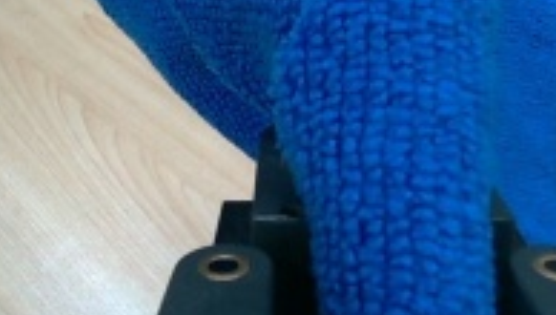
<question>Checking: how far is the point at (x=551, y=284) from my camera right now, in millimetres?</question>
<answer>69</answer>
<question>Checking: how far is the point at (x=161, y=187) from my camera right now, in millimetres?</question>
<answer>327</answer>
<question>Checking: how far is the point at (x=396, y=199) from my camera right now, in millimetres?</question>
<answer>71</answer>
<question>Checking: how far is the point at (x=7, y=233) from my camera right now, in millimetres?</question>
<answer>306</answer>
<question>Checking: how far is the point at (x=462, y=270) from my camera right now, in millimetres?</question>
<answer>70</answer>
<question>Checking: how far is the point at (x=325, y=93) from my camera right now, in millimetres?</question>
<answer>76</answer>
